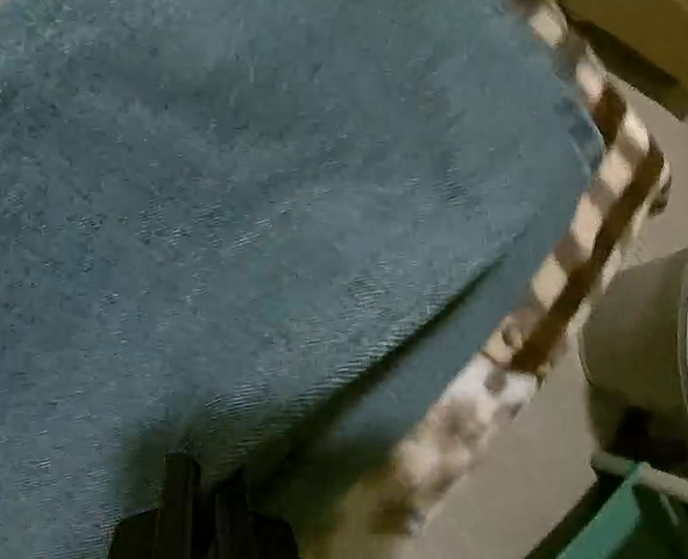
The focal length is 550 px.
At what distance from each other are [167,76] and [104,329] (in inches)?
2.72

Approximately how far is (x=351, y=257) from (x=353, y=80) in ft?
0.166

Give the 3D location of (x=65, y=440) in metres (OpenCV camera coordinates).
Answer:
(-0.072, 0.042, 0.124)

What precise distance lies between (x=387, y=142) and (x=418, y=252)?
3.2cm

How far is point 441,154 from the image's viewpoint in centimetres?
15.3

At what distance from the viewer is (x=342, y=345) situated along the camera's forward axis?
0.454 feet

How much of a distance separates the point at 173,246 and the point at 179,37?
0.057 meters

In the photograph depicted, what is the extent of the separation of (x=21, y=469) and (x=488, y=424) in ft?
0.492

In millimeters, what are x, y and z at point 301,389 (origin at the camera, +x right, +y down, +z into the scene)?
(-10, 28, 136)

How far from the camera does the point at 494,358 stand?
0.180 metres

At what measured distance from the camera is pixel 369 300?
5.53 inches

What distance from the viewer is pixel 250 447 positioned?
13.2 centimetres

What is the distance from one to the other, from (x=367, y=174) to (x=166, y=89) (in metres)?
0.058

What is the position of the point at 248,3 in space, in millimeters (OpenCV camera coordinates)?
(-23, -78, 137)

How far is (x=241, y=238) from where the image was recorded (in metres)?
0.137

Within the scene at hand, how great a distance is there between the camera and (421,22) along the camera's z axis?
155mm

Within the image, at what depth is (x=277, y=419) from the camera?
5.30 inches

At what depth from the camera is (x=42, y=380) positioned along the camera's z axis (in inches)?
4.89
